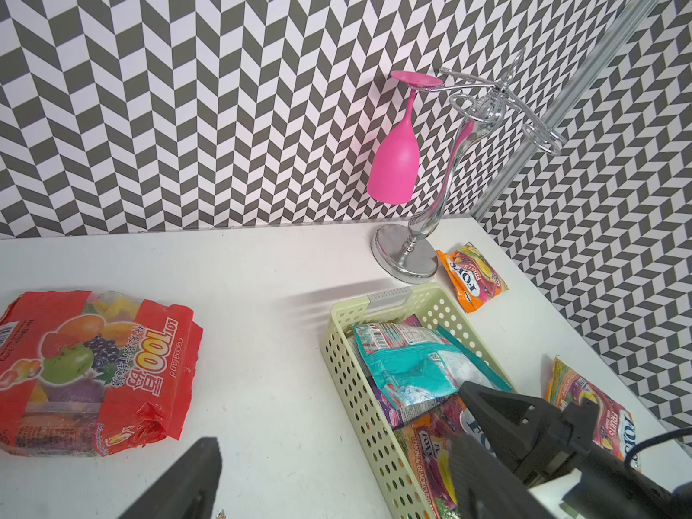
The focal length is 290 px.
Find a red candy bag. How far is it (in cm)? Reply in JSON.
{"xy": [76, 382], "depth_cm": 26.2}
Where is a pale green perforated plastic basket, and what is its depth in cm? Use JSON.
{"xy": [424, 299], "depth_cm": 48.0}
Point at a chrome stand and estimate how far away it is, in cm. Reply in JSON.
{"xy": [402, 249], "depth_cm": 61.1}
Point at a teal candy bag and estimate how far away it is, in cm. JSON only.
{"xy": [419, 364], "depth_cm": 36.1}
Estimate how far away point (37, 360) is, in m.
0.27
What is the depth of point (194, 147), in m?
0.41
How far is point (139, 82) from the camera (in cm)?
33.4
